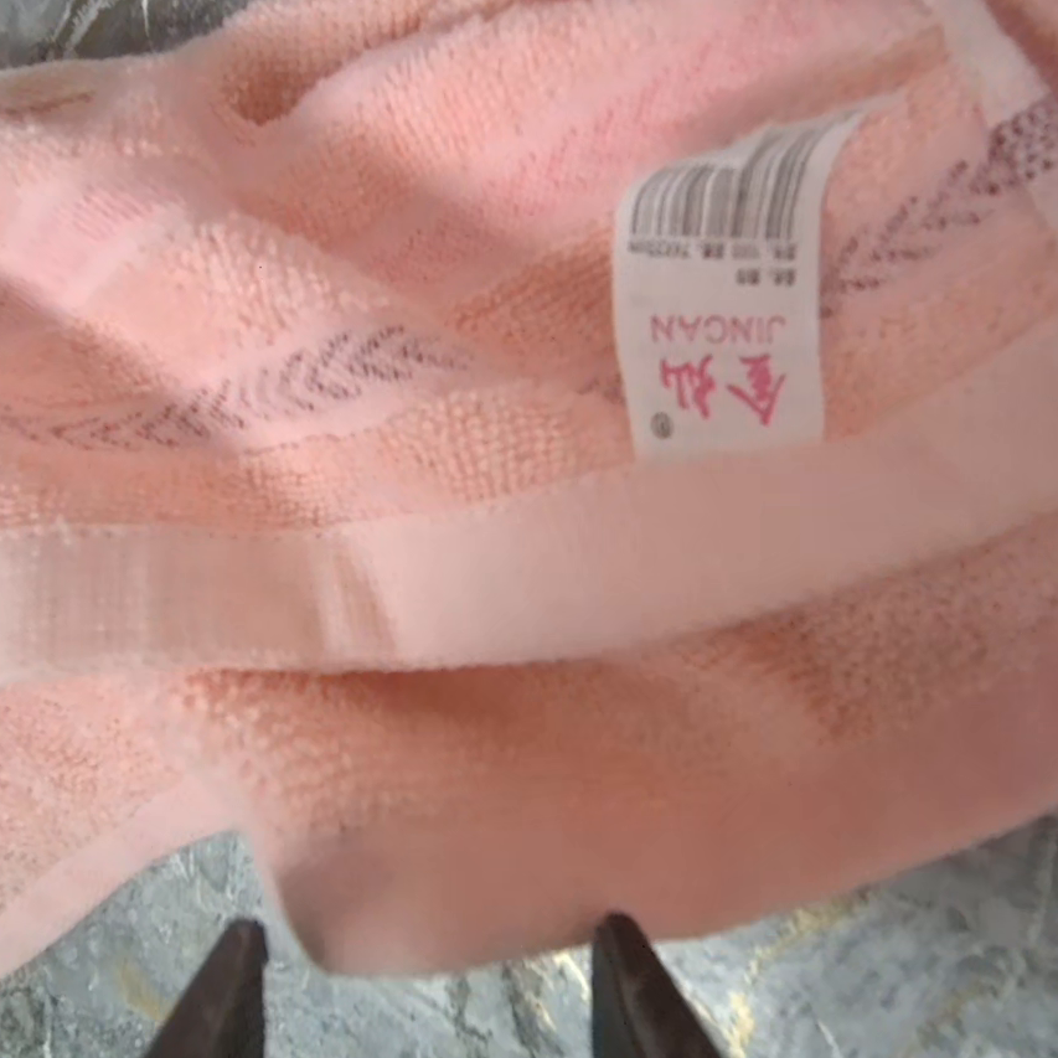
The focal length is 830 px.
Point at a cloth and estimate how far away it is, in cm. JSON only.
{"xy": [89, 506], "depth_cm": 11.8}
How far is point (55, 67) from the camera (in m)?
0.168
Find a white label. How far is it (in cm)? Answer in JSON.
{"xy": [718, 227], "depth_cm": 10.5}
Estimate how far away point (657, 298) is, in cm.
10.6
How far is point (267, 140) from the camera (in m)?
0.140
